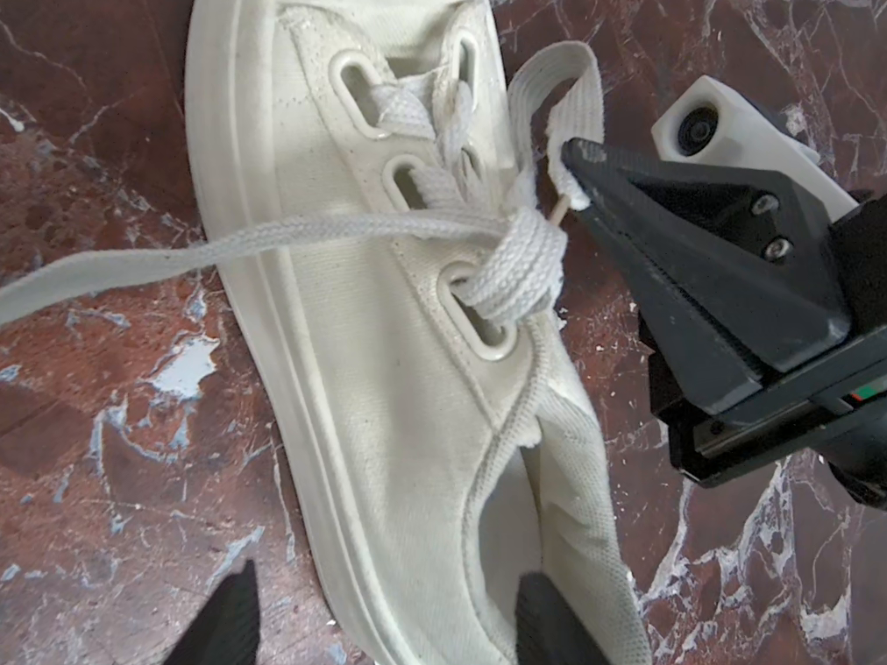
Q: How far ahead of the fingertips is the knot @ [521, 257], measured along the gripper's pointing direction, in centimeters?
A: It's 6.1 cm.
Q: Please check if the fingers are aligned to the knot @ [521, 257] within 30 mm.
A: no
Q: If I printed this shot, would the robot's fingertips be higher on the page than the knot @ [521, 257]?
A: No.
